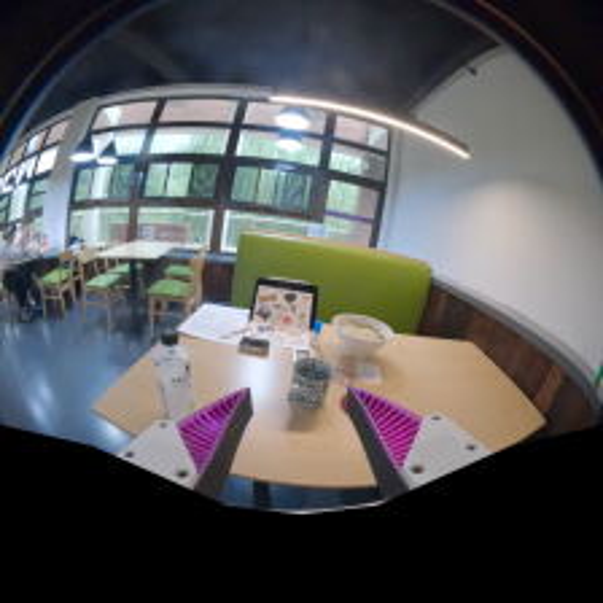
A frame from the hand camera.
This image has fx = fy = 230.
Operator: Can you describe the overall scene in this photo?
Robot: A gripper with purple-lined fingers reaches over a light wooden table in what looks like a café or dining area. On the table are a bottle, a patterned cup, a bowl, some papers and an upright panel covered in stickers. Behind it are a green padded bench, large windows, and more tables and chairs.
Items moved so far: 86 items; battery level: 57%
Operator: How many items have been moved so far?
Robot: 86 items
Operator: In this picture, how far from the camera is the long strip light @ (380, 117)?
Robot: 0.95 metres
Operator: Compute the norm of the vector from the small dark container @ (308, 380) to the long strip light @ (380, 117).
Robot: 1.36 metres
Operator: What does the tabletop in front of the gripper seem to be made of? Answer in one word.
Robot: Wood
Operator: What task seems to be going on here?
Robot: Possibly picking up something from the table
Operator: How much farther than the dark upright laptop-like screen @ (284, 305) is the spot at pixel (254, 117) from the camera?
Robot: 1.60 metres
